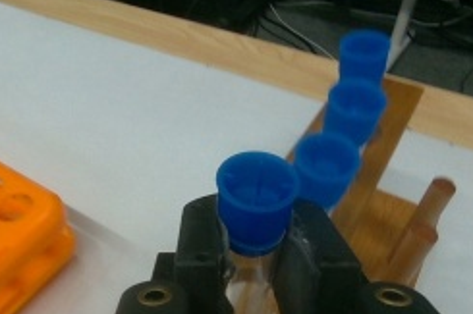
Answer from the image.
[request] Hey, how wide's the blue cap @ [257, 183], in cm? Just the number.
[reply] 1.2
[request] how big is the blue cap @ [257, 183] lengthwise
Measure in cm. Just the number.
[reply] 1.9
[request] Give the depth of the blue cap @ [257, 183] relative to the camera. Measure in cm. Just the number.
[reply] 7.6
